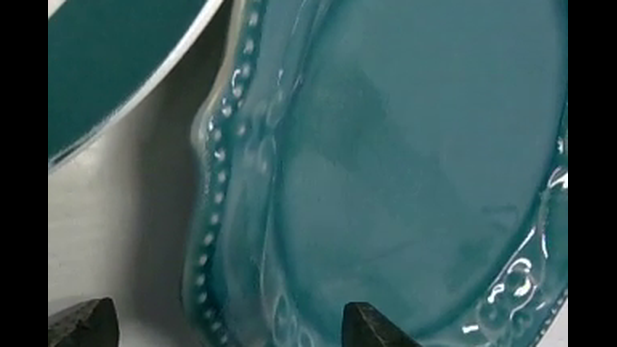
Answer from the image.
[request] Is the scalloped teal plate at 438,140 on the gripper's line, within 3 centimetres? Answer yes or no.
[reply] no
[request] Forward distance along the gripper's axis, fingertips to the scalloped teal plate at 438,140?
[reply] ~6.8 centimetres
